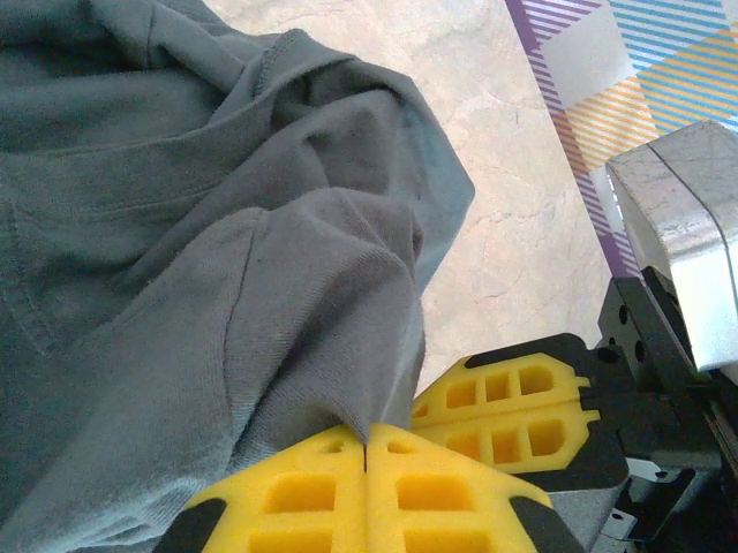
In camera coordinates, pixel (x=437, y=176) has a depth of 0.23 meters.
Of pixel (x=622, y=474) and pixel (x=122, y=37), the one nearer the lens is pixel (x=622, y=474).
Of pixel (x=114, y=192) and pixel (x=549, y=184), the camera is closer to pixel (x=114, y=192).
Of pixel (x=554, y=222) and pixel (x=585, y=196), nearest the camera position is pixel (x=554, y=222).
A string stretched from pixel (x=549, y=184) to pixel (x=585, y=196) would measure 0.15 meters.
